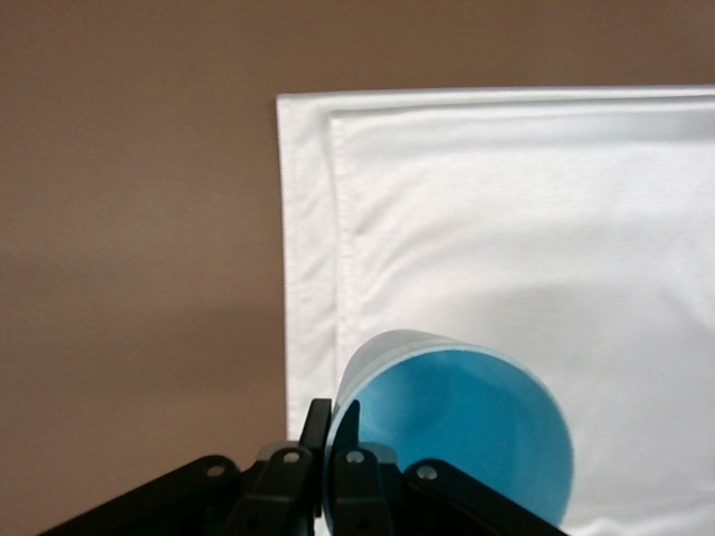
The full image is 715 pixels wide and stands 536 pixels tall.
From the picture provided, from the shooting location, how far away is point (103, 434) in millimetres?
378

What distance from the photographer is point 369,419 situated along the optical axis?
20.4 cm

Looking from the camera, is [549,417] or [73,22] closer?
[549,417]

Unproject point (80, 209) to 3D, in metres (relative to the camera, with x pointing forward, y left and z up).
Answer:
(0.362, 0.236, 0.054)

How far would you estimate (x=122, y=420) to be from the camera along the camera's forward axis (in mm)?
377

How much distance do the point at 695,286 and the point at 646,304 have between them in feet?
0.147

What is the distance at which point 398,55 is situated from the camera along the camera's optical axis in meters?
0.354

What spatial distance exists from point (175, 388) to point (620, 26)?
0.483 meters

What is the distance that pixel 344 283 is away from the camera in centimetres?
36.6

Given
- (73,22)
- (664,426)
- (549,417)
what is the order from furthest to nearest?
(664,426) → (73,22) → (549,417)

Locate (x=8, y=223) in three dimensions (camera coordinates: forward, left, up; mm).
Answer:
(362, 297, 41)

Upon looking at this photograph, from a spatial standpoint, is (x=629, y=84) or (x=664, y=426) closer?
(x=629, y=84)

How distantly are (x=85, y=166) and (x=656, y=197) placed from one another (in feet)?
1.581

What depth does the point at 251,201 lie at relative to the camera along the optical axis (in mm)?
363

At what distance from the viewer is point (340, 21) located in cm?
35.1

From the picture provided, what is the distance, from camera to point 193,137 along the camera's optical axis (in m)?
0.358

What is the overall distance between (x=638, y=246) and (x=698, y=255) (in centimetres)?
5.3

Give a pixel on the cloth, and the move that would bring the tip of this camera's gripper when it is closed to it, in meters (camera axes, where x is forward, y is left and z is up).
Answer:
(503, 223), offset (0.201, -0.130, 0.104)
